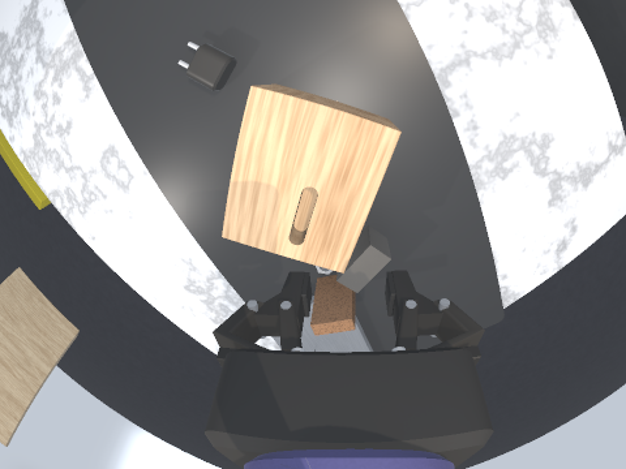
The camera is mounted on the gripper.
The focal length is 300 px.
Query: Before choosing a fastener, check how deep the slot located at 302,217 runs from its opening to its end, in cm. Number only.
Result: 2
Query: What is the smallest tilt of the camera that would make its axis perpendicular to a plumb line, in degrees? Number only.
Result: 60
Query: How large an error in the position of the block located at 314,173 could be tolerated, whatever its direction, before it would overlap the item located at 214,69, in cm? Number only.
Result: 4
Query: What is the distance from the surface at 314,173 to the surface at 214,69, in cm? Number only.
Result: 13
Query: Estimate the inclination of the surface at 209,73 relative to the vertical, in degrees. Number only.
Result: 89
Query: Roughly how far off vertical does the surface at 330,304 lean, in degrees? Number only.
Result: 0
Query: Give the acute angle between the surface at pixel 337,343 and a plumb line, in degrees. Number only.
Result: 84
